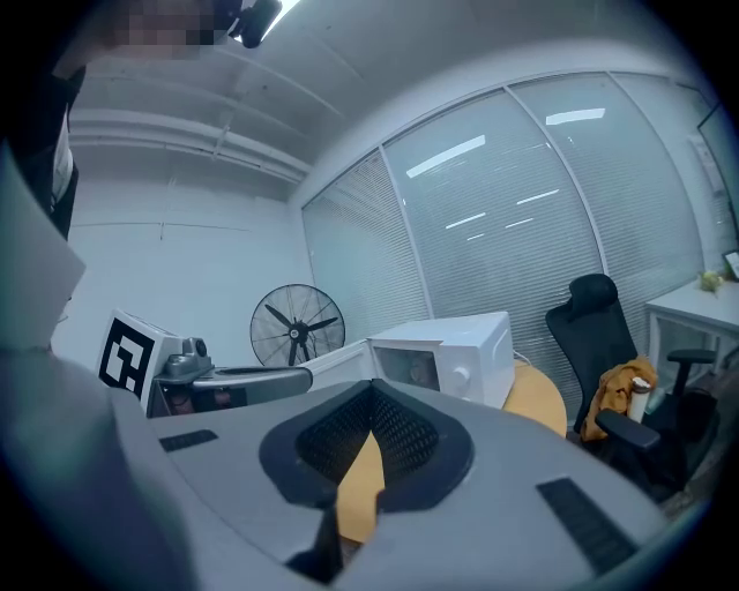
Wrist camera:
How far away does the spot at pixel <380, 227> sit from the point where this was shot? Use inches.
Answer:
49.9 in
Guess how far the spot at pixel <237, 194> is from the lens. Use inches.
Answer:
57.8 in
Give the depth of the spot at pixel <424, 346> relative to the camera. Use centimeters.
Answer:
45.6 cm
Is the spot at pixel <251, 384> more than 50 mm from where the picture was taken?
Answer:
yes
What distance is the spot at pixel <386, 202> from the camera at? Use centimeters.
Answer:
122.4 cm
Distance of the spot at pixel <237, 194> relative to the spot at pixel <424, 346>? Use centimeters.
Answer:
225.2 cm
